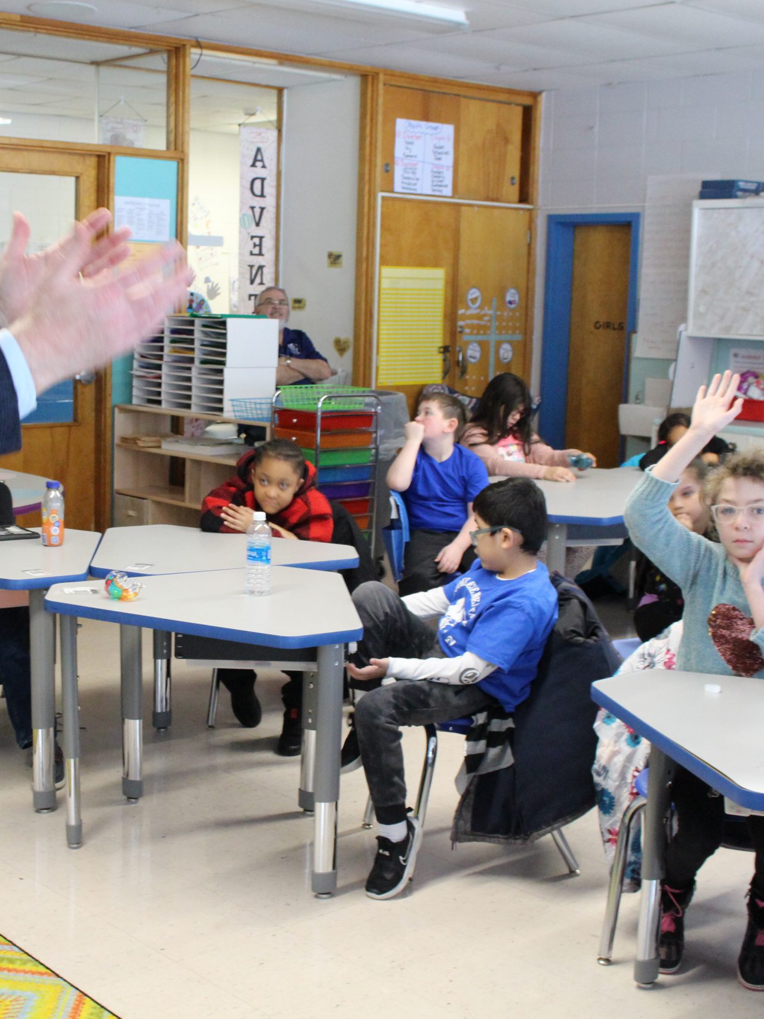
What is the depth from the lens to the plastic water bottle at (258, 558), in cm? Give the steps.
Opposite edges: (259, 511), (257, 595)
Real size across the line of sight ≈ 23.4 cm
Size in pixels = sqrt((259 - 257)^2 + (595 - 511)^2) = 84 px
Focal length ≈ 1300 px
Depth = focal length * real size / size in pixels = 1300 * 23.4 / 84 = 362.1 cm
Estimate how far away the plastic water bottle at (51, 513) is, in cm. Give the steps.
Opposite edges: (52, 480), (52, 546)
Real size across the line of sight ≈ 21.3 cm
Size in pixels = 546 - 480 = 66 px
Depth = focal length * real size / size in pixels = 1300 * 21.3 / 66 = 419.5 cm
